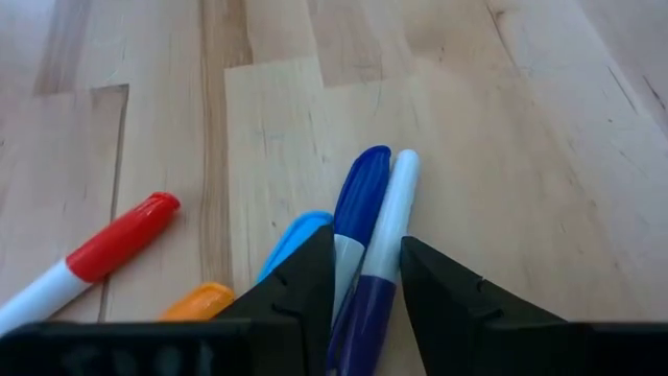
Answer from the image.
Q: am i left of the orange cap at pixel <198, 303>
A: no
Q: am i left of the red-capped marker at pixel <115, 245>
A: no
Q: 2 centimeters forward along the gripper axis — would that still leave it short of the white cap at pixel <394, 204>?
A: no
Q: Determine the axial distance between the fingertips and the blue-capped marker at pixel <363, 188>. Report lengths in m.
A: 0.011 meters
